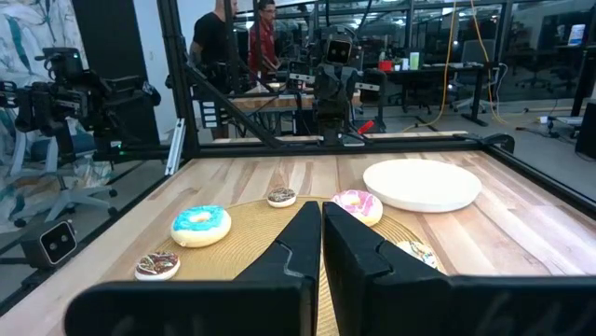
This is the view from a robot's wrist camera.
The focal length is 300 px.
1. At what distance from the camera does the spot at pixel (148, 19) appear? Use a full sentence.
Relative to the camera, the spot at pixel (148, 19) sits at a depth of 325.7 centimetres.
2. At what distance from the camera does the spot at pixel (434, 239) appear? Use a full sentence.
Relative to the camera, the spot at pixel (434, 239) sits at a depth of 40.5 centimetres.
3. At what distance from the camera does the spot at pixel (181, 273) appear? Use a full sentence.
Relative to the camera, the spot at pixel (181, 273) sits at a depth of 36.1 centimetres.
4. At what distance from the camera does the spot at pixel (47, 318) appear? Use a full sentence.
Relative to the camera, the spot at pixel (47, 318) sits at a depth of 31.2 centimetres.
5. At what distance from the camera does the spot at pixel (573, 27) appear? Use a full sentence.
Relative to the camera, the spot at pixel (573, 27) sits at a depth of 357.0 centimetres.
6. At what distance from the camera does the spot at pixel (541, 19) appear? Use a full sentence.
Relative to the camera, the spot at pixel (541, 19) sits at a depth of 417.8 centimetres.
